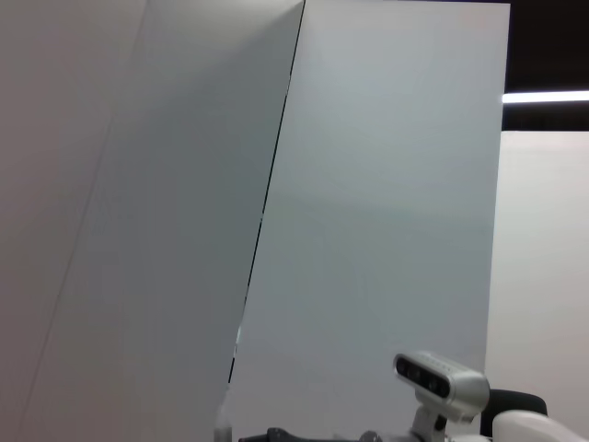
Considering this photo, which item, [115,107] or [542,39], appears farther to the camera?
[542,39]

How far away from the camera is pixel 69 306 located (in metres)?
0.63

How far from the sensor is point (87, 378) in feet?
2.17

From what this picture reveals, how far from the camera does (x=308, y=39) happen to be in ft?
3.79

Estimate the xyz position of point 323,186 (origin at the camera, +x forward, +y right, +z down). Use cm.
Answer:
(103.7, 6.6, -6.9)

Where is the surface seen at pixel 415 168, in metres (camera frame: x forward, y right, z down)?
(1.001, 0.227, -0.098)

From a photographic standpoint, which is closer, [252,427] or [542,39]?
[252,427]

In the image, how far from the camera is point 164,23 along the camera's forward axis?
77.1cm

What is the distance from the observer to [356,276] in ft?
3.16

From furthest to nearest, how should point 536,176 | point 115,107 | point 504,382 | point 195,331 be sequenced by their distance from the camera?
point 536,176 → point 504,382 → point 195,331 → point 115,107

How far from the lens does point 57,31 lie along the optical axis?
60.7cm

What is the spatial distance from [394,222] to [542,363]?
1.96 meters

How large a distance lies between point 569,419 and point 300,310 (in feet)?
6.65

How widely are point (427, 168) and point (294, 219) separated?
0.25 m

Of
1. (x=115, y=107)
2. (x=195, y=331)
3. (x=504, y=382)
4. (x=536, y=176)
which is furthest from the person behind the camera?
(x=536, y=176)

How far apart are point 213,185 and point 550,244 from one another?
2342 mm

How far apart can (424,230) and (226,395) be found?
0.44 meters

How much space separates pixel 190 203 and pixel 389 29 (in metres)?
0.56

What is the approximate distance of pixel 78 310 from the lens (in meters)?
0.65

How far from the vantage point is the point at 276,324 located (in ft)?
3.19

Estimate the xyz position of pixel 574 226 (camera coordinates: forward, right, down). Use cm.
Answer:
(276.5, 140.0, 1.2)

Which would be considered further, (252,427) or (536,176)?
(536,176)

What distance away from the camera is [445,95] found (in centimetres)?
103.3
